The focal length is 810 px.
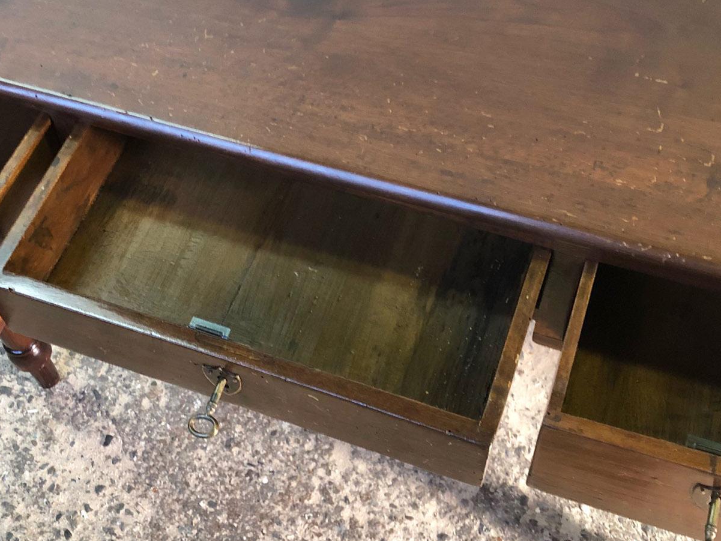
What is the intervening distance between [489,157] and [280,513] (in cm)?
64

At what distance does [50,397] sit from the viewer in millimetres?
1176

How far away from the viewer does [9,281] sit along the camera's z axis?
0.70 m

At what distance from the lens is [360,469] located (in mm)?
1143

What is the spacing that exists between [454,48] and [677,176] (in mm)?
223

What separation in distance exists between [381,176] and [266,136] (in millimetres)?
107

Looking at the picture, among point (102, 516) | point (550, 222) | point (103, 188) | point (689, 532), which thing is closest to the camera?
point (550, 222)

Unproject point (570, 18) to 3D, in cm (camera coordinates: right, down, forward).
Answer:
(19, -23, 75)

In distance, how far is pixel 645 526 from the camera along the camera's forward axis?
3.62 ft

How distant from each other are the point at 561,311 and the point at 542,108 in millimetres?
238

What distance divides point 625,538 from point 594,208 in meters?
0.61

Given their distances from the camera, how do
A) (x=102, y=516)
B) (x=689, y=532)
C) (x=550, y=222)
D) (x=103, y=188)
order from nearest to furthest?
(x=550, y=222), (x=689, y=532), (x=103, y=188), (x=102, y=516)

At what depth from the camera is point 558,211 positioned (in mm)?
653

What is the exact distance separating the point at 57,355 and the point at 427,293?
25.0 inches

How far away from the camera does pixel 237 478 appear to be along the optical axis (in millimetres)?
1127

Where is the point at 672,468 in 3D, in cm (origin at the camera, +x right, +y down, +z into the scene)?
(24, 15, 65)

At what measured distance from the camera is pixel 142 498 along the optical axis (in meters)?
1.11

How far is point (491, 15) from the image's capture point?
76 cm

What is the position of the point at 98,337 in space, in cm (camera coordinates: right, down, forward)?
(-24, 6, 73)

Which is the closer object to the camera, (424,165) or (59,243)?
(424,165)

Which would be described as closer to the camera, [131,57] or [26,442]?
[131,57]

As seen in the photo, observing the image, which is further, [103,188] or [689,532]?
[103,188]

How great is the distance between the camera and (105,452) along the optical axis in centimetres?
114
